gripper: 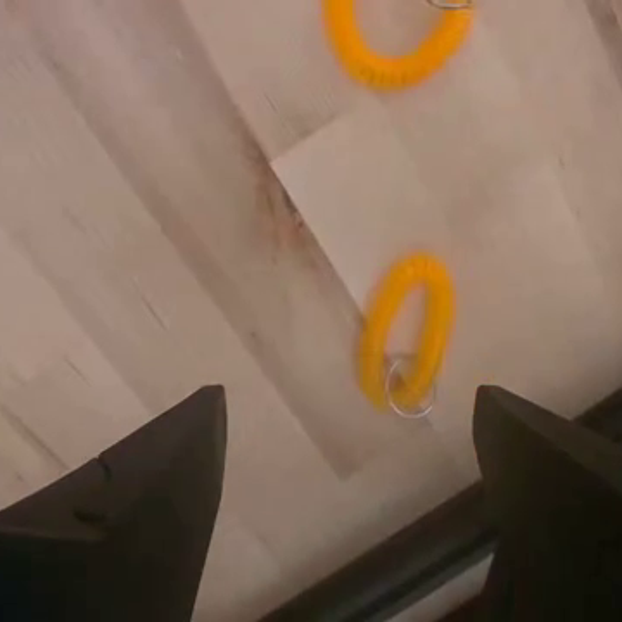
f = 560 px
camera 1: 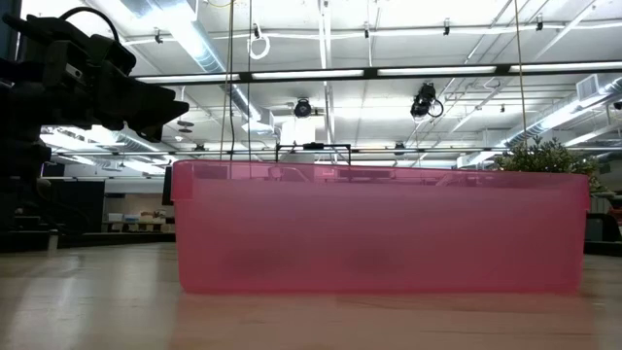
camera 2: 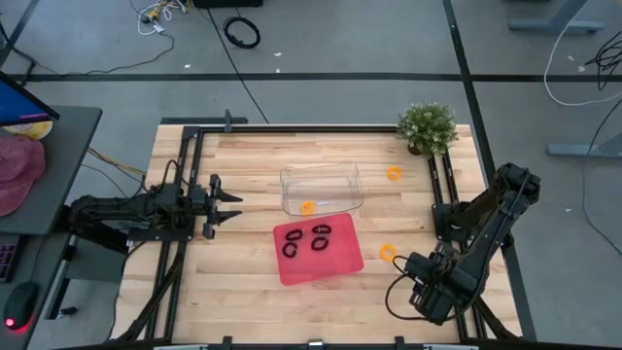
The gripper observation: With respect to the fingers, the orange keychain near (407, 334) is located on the right.
